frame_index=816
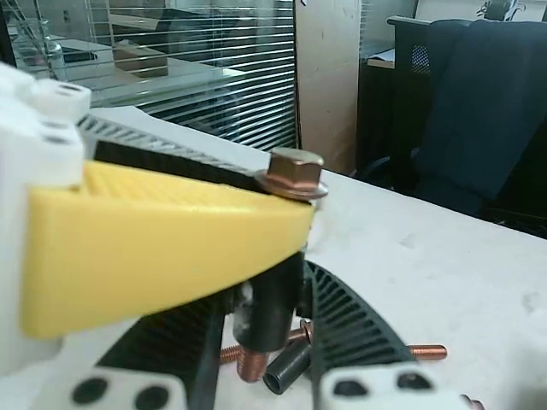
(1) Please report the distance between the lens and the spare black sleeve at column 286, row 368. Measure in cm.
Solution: roughly 23.2 cm
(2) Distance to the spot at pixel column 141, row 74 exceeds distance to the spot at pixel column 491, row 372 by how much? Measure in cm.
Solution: roughly 59.3 cm
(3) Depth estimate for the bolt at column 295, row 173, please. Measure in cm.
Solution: roughly 8.9 cm
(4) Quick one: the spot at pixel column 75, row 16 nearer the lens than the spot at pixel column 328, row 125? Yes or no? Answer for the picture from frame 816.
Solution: yes
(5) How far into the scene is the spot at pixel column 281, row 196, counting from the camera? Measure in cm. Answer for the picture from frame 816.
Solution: roughly 9.2 cm
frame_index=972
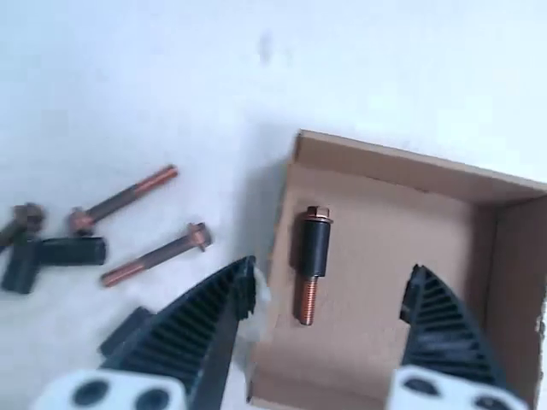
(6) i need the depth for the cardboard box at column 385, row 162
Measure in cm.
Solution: roughly 21.7 cm
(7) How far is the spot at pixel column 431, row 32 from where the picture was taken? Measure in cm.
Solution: roughly 26.6 cm
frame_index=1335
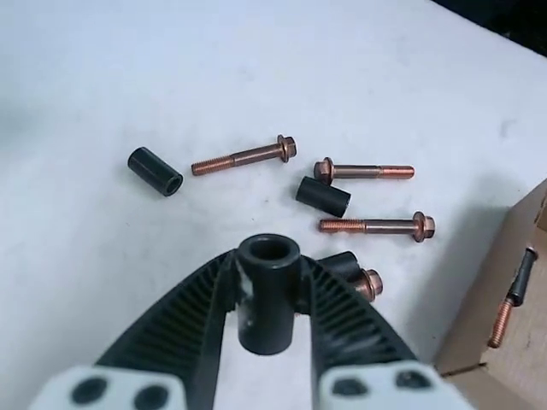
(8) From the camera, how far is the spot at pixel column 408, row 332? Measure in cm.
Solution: roughly 22.4 cm
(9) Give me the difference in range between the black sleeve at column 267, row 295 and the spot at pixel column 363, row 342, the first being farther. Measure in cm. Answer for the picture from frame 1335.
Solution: roughly 3.0 cm
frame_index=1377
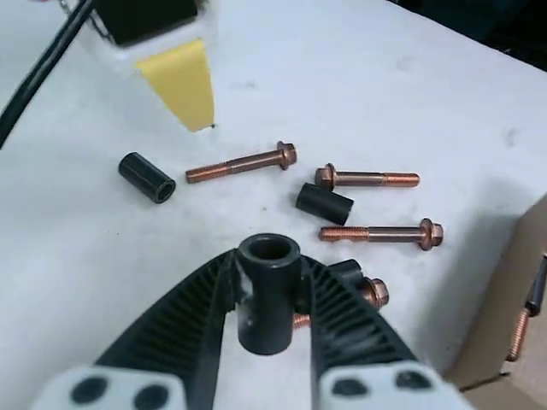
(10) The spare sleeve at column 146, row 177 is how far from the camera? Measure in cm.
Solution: roughly 22.9 cm
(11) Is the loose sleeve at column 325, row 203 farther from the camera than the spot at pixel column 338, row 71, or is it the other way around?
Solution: the spot at pixel column 338, row 71
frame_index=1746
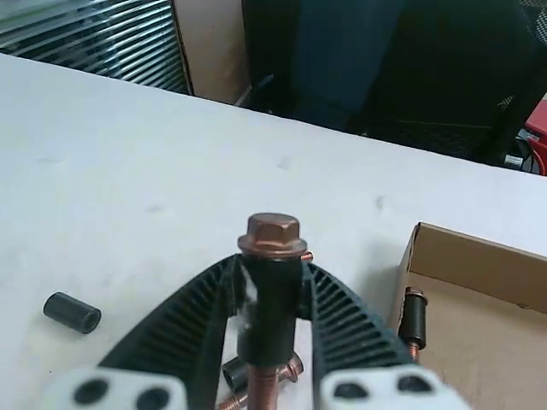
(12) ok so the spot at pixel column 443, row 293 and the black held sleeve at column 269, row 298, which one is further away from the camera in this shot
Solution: the spot at pixel column 443, row 293
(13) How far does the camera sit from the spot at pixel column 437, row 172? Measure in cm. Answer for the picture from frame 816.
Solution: roughly 47.1 cm
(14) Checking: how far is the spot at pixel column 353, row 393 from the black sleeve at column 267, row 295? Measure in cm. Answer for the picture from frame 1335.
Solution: roughly 4.9 cm
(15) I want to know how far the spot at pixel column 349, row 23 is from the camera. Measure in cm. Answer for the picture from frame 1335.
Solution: roughly 36.2 cm
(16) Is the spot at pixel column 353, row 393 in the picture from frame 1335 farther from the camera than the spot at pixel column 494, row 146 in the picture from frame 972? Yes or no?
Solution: no
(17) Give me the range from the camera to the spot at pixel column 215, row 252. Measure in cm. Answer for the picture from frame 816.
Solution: roughly 7.2 cm
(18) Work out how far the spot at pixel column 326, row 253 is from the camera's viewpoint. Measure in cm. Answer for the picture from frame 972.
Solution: roughly 23.6 cm
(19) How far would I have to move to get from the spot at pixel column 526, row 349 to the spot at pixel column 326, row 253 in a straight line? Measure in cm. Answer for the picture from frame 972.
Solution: roughly 12.1 cm
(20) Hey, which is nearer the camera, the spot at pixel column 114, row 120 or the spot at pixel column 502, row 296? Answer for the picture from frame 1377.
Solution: the spot at pixel column 502, row 296
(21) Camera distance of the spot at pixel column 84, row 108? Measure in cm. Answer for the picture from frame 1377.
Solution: roughly 27.7 cm
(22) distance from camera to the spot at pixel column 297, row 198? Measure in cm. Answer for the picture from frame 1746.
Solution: roughly 37.5 cm
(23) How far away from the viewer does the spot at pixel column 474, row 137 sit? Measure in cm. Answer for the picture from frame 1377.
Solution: roughly 30.4 cm
